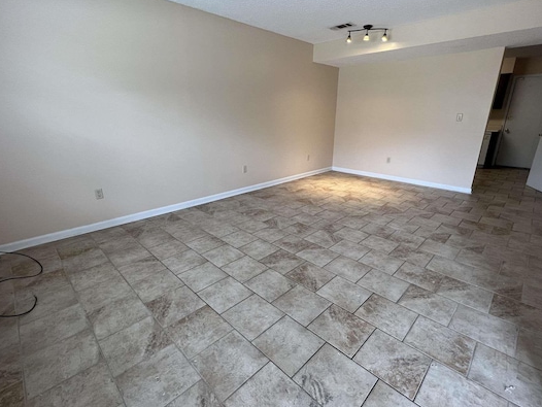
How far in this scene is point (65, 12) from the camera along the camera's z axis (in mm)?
2461

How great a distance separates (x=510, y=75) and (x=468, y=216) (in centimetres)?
500

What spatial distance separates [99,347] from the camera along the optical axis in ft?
5.21

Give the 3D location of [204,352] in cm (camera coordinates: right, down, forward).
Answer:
(-38, 87, 155)

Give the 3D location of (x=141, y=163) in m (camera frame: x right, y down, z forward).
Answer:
(-1.57, -0.49, 3.23)

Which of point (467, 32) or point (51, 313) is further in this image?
point (467, 32)

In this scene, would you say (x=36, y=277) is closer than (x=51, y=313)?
No

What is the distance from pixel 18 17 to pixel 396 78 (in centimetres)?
527

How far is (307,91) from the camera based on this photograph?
198 inches

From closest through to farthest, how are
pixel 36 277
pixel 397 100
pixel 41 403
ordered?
pixel 41 403 < pixel 36 277 < pixel 397 100

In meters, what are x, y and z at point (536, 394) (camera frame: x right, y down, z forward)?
(1.31, 0.94, 1.29)

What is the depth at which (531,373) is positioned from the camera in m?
1.39

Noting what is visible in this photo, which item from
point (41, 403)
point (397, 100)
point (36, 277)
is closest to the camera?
point (41, 403)

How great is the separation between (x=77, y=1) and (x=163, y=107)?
1.16 metres

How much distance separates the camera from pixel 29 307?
1909 millimetres

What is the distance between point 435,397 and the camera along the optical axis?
128 cm

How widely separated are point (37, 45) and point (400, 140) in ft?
17.5

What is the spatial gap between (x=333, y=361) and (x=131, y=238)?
240 cm

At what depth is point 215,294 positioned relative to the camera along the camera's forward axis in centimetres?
204

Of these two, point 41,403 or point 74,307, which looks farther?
point 74,307

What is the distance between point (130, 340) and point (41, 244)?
74.9 inches

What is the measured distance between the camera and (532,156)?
6.19m

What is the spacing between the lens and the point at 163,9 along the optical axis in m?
3.01
